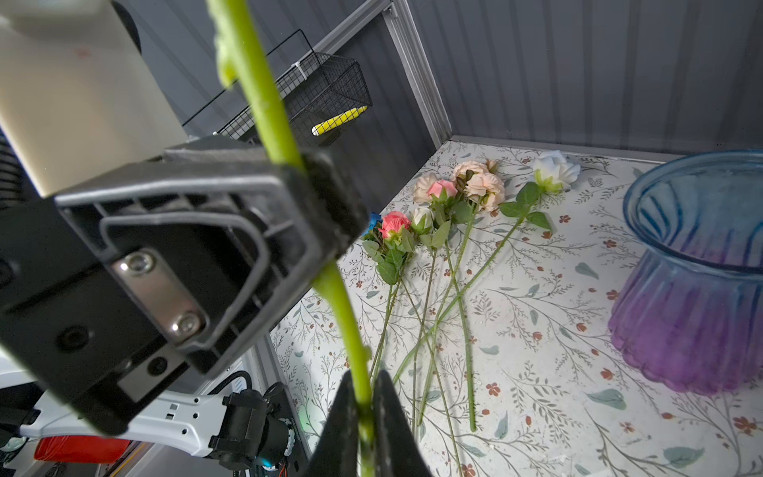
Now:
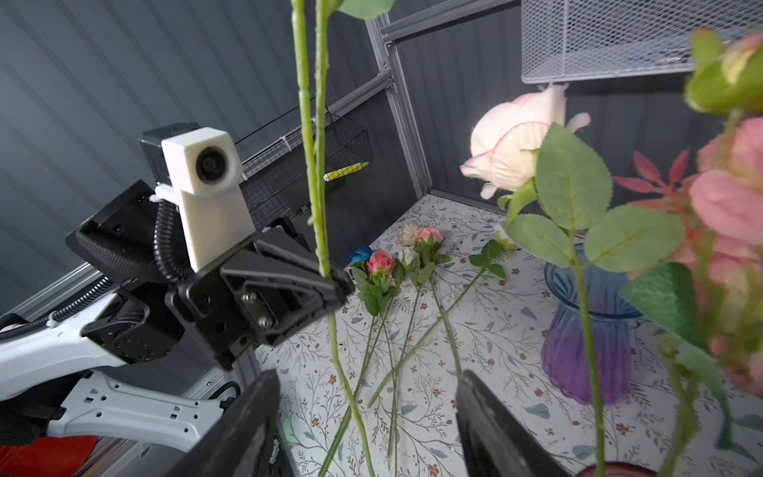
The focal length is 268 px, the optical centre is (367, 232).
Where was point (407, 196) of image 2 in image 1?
[423, 147]
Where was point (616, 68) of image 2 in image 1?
out of view
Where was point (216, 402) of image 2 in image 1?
[218, 398]
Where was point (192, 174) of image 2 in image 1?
out of view
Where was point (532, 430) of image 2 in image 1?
[601, 424]
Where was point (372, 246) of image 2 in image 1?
[386, 210]
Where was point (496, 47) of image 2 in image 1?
out of view
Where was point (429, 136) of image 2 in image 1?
[442, 67]
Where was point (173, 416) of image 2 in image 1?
[169, 416]
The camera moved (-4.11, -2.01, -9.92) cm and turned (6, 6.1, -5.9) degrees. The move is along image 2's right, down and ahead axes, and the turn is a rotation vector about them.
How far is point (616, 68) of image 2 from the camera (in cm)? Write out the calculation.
In image 1: out of view, so can't triangulate
Depth by eye ≈ 32.8 cm
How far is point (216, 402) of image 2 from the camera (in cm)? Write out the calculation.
In image 1: (218, 398)
Lens distortion: small, but non-square pixels can throw off triangulation
Depth by eye ≈ 44.8 cm
